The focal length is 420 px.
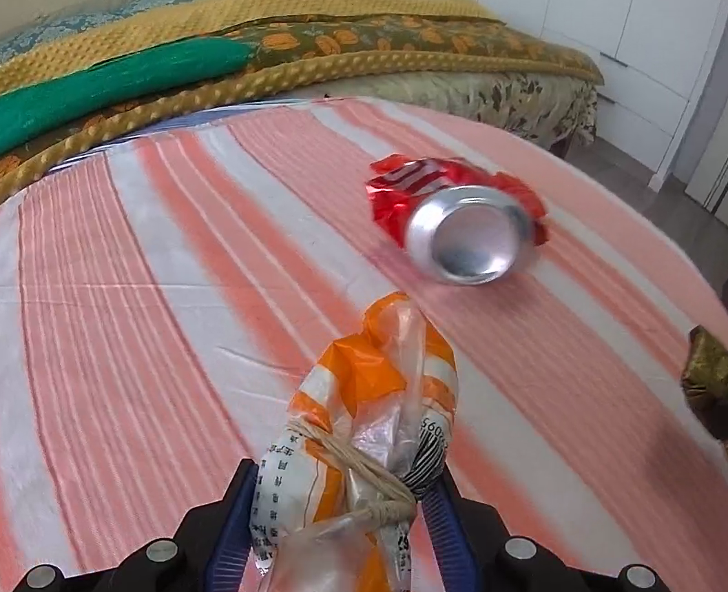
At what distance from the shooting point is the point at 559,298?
24.1cm

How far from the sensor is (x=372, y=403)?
104mm

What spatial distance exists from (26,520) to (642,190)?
7.059 feet

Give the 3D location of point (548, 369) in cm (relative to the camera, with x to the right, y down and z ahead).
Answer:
(9.5, 3.5, 19.9)

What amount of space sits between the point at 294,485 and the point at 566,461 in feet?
0.434

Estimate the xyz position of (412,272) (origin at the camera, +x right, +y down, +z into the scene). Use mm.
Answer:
(27, -14, 238)

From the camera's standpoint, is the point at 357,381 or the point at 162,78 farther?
the point at 162,78

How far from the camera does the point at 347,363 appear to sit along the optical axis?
11.0 centimetres

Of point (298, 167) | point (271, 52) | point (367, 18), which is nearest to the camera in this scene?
point (298, 167)

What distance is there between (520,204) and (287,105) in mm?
313

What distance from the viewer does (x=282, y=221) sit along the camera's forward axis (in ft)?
0.852

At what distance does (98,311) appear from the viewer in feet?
0.638

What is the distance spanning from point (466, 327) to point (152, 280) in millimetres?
171

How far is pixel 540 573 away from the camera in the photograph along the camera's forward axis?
0.062m

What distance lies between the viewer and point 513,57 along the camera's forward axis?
78.9 cm

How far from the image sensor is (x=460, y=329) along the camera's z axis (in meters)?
0.211

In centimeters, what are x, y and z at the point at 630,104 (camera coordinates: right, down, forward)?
(124.7, -96.6, 156.2)

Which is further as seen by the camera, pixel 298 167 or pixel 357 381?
pixel 298 167

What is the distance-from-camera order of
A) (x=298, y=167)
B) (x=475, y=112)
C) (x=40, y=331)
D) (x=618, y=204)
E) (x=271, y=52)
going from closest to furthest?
(x=40, y=331) → (x=298, y=167) → (x=618, y=204) → (x=271, y=52) → (x=475, y=112)

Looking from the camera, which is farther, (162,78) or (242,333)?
(162,78)

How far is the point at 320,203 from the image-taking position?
10.97 inches

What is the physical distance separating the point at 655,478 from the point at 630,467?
1.8 centimetres

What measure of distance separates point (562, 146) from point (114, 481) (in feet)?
5.093
